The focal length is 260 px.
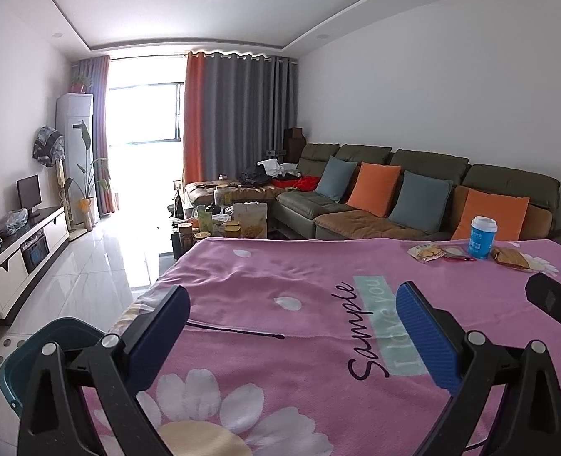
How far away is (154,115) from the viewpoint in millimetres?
3062

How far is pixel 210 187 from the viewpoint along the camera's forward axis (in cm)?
254.4

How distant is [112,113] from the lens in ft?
9.106

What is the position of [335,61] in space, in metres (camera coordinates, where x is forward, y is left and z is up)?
(2.599, -0.657, 2.032)

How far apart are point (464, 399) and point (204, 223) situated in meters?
1.207

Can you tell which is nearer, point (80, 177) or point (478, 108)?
point (478, 108)

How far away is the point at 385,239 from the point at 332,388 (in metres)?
0.351

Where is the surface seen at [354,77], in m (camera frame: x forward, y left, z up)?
(2.369, -0.801, 1.635)

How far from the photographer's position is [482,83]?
44.18 inches

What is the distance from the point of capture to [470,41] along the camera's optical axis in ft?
3.520

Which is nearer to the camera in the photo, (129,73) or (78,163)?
(78,163)

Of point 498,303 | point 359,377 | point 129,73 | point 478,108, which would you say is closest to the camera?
point 359,377

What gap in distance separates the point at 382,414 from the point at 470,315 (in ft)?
0.607

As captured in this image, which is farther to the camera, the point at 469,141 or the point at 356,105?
the point at 356,105

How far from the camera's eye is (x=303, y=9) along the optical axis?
1886 millimetres

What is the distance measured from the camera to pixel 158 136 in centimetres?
319.3

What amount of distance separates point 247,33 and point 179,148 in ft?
6.089

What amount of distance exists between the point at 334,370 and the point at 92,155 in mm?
3490

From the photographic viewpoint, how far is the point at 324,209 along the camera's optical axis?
1.887 meters

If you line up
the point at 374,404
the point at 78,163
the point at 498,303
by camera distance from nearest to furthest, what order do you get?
1. the point at 374,404
2. the point at 498,303
3. the point at 78,163

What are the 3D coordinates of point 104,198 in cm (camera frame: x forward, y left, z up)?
(283.2, 236.4, 34.8)

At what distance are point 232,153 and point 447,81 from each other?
9.305ft

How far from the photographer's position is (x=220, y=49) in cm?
284.4
